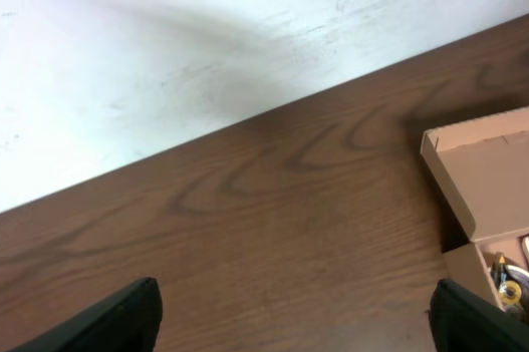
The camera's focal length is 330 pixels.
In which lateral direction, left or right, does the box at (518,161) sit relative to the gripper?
I'd say right.

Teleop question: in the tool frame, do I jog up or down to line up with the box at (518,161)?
You'd move down.

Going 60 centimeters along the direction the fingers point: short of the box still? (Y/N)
N.

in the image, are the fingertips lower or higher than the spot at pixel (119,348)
The fingertips are higher in the image.

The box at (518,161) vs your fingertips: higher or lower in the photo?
The box at (518,161) is higher in the photo.

